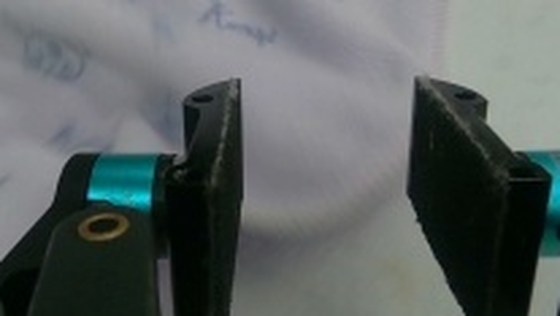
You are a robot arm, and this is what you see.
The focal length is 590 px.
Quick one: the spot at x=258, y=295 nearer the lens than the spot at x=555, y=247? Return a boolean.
False
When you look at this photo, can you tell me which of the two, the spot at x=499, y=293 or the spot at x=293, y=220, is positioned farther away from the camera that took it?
The spot at x=293, y=220
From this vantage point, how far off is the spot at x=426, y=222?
10 cm
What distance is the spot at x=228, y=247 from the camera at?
9 cm
